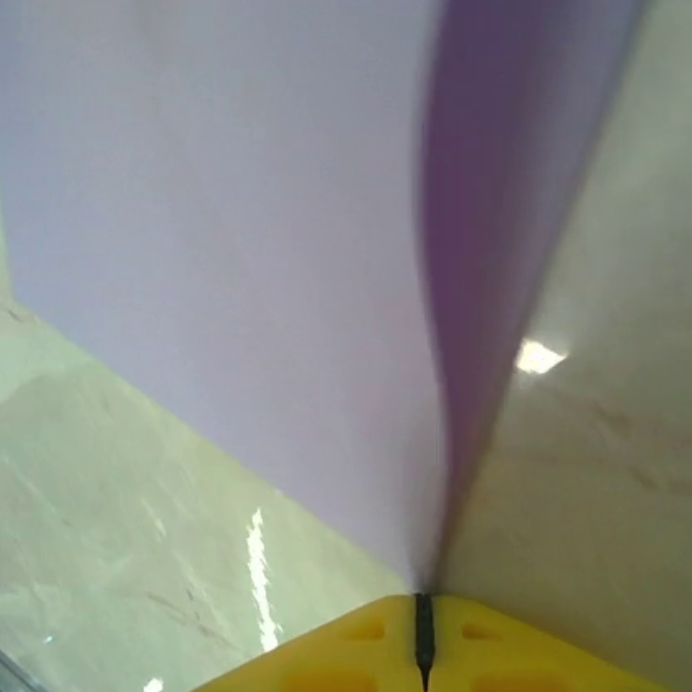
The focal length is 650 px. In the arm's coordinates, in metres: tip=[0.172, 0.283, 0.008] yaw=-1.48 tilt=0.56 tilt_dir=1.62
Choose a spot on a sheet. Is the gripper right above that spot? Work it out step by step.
Sheet: at (227, 238)
Where the gripper would land: (434, 624)
Offset right in the image: about -0.031 m
Offset up in the image: about 0.053 m
Image right, in the arm's axes = (cos(yaw), sin(yaw)) = (cos(-1.48), sin(-1.48)) = (0.091, -0.996)
Image up, in the arm's axes = (-sin(yaw), cos(yaw)) = (0.996, 0.091)
Move = offset right * image right + offset up * image up = -0.031 * (0.091, -0.996) + 0.053 * (0.996, 0.091) = (0.050, 0.036) m
New position = tip + move = (0.172, 0.283) + (0.050, 0.036) = (0.222, 0.319) m
Length of the move = sqrt(0.050^2 + 0.036^2) = 0.062 m
Lined up (within 0.02 m)? 0.062 >= 0.02, so no
